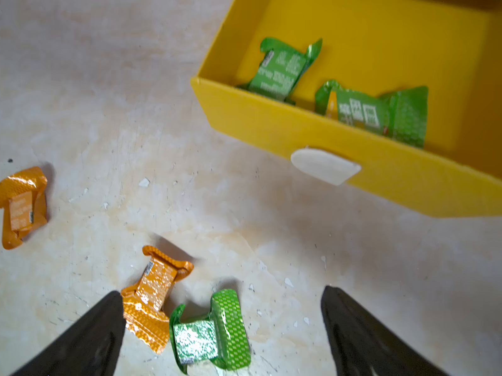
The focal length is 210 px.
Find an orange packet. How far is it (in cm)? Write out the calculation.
Position in the image: (17, 195)
Opposite edges: (8, 176), (33, 230)
Size in the image = √((33 − 8)² + (230 − 176)²) = 60 px
Actual size ≈ 7.1 cm
Distance = focal length × actual size ÷ size in the image = 210 × 7.1 ÷ 60 = 24.9 cm
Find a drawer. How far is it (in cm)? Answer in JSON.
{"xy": [395, 44], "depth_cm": 17.6}
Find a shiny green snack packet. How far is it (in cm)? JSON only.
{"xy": [285, 64], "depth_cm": 17.0}
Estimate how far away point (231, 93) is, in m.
0.121
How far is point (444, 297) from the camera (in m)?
0.203
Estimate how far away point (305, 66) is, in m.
0.168
